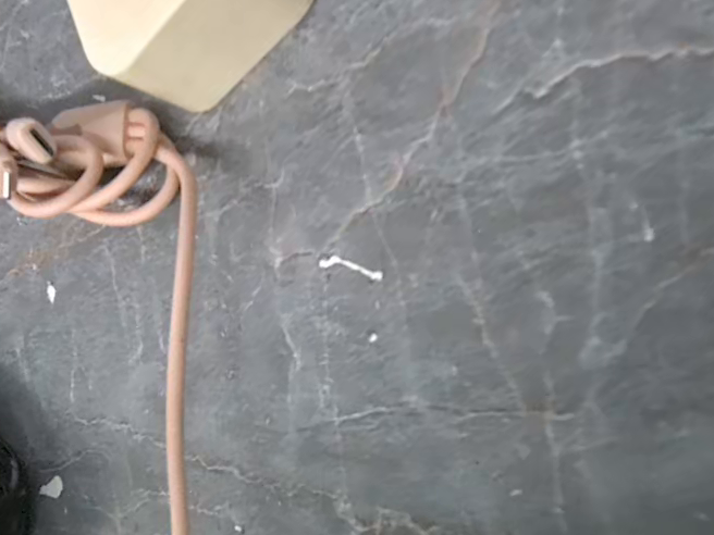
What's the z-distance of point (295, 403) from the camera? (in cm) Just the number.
16.0
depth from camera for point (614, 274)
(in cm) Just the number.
13.0
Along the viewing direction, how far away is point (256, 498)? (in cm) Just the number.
16.4
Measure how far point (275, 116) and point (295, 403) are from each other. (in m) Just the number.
0.060
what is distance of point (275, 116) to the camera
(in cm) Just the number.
16.9
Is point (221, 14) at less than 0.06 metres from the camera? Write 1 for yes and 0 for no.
0
